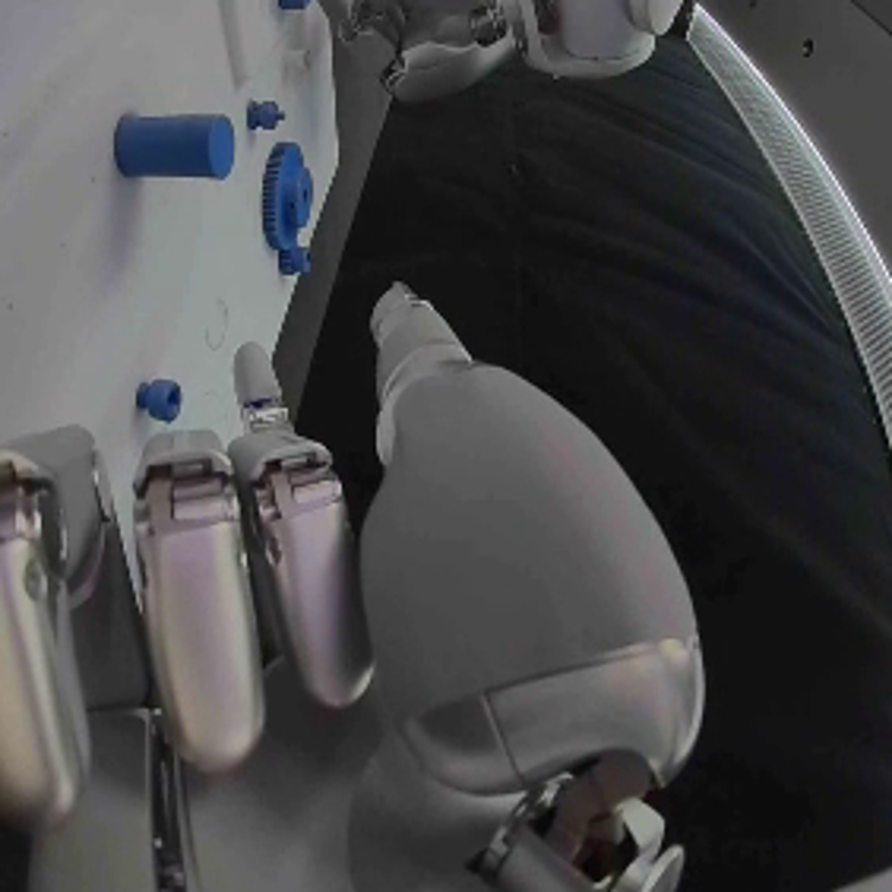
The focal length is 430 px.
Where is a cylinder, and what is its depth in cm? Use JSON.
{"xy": [172, 147], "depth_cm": 11.1}
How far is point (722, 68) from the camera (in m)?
1.896
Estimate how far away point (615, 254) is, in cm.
98.1
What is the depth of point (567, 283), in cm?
92.4
